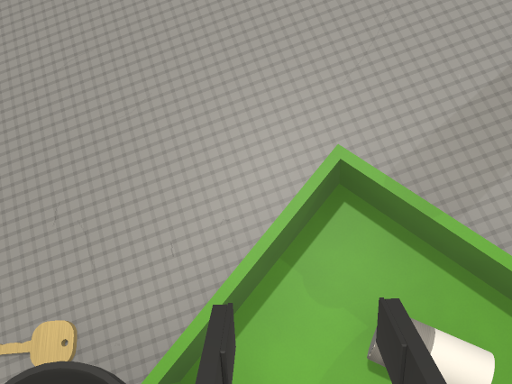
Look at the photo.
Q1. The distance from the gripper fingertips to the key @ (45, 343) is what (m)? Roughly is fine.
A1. 0.17 metres

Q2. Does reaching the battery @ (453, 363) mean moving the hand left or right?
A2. Right

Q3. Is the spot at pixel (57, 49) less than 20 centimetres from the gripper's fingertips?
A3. No

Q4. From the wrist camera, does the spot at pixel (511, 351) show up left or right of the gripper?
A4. Right

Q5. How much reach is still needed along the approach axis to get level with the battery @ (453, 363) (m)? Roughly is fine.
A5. 0.03 metres

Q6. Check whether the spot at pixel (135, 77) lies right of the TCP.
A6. No

